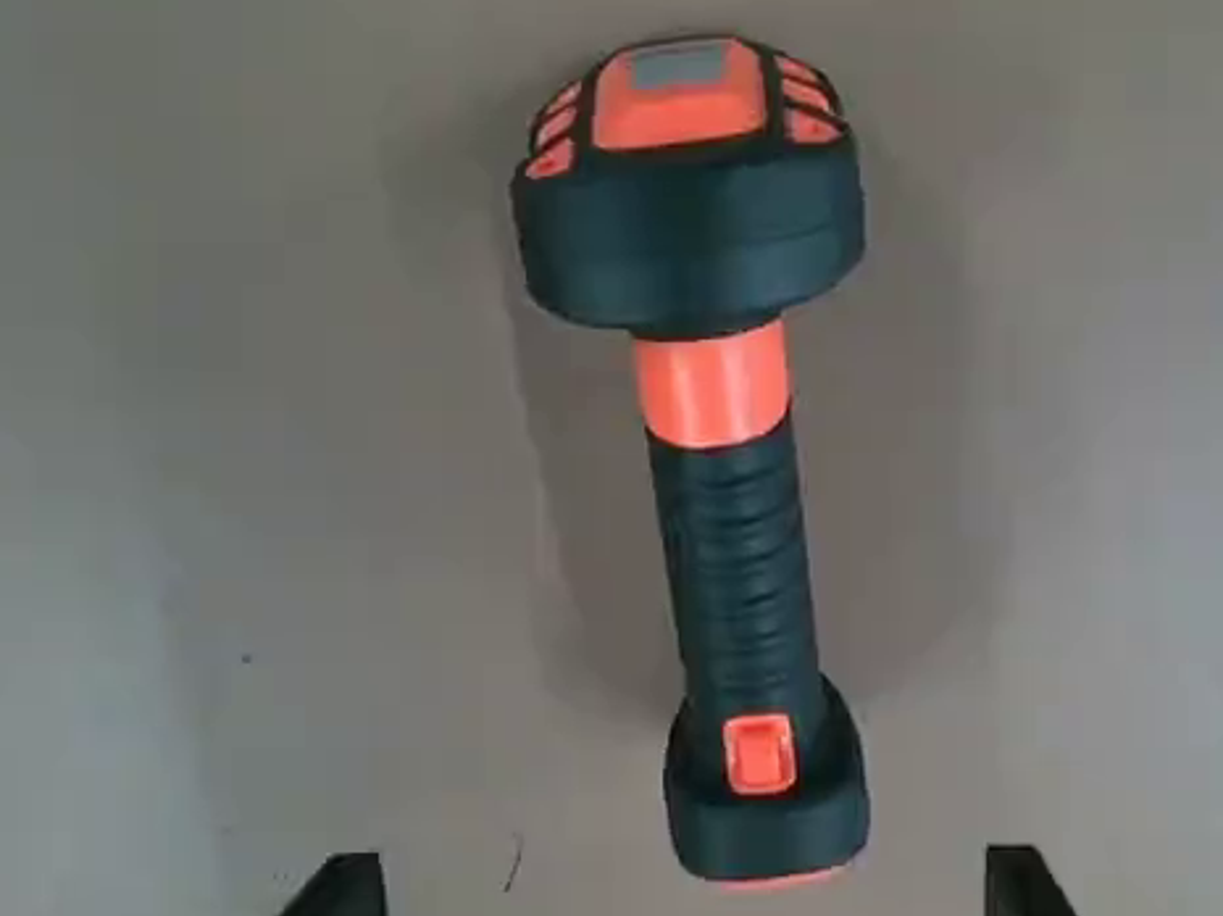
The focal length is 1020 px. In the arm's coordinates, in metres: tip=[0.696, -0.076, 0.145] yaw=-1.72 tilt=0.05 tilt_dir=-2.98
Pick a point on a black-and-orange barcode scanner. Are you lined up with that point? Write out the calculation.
Black-and-orange barcode scanner: at (685, 185)
Where the gripper would land: (707, 697)
Gap right in the picture ~ -0.001 m
Gap up in the picture ~ 0.105 m
Picture right, in the arm's axes = (cos(yaw), sin(yaw)) = (cos(-1.72), sin(-1.72)) = (-0.149, -0.989)
Picture up, in the arm's axes = (-sin(yaw), cos(yaw)) = (0.989, -0.149)
Move = gap right * picture right + gap up * picture up = -0.001 * (-0.149, -0.989) + 0.105 * (0.989, -0.149) = (0.104, -0.015) m
Goal = tip + move = (0.696, -0.076) + (0.104, -0.015) = (0.800, -0.091) m
Length of the move = sqrt(0.104**2 + (-0.015)**2) = 0.105 m
Lined up (within 0.02 m)? 0.105 >= 0.02, so no
